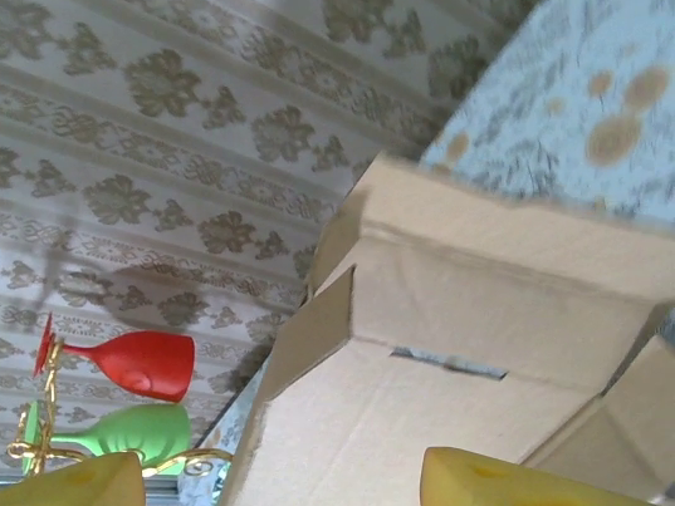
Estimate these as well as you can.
If the gripper were to line up with the box at (424, 399), would it shift left or right?
A. right
B. left
Answer:
A.
Please report the distance between the lens and the box at (424, 399).
A. 15.7 cm
B. 10.0 cm
C. 38.9 cm
D. 24.7 cm
Answer:
D.
